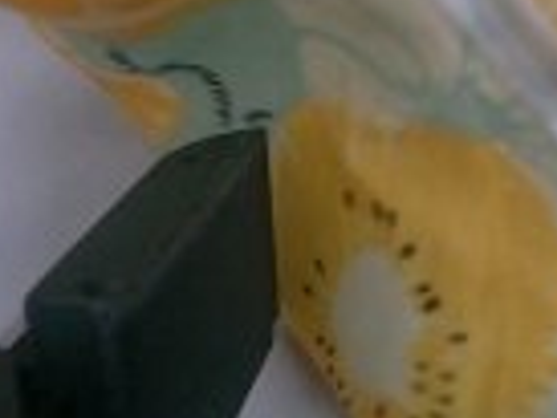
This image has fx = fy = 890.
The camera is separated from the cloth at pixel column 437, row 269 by 9 cm.
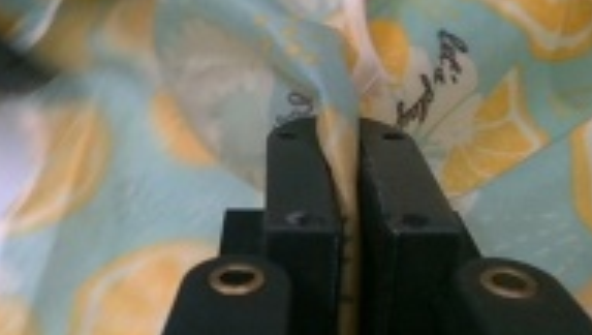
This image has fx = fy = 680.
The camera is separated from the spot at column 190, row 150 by 20 cm.
